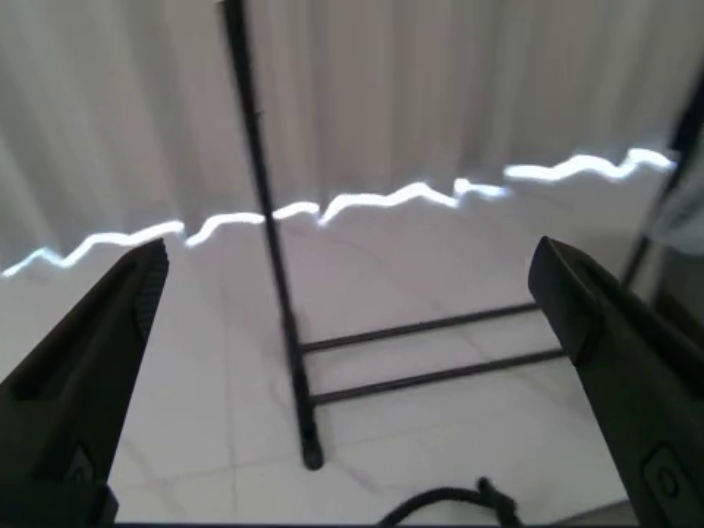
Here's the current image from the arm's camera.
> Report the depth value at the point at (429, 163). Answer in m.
1.540 m
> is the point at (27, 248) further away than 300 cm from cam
no
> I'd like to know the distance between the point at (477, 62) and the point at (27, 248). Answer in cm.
145.0 cm
